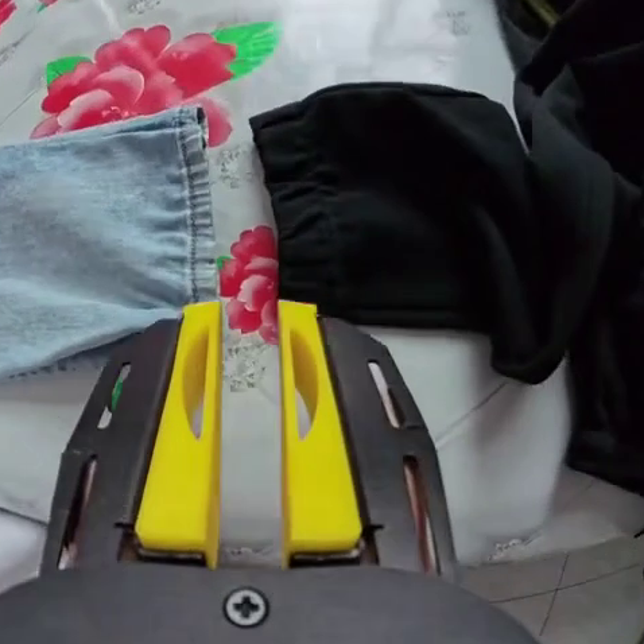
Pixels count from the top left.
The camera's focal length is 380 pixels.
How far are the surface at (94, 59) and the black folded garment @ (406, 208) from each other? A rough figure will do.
The 3D distance between the surface at (94, 59) and the black folded garment @ (406, 208) comes to 0.30 m.

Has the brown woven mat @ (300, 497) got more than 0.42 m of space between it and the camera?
I can't see the brown woven mat here.

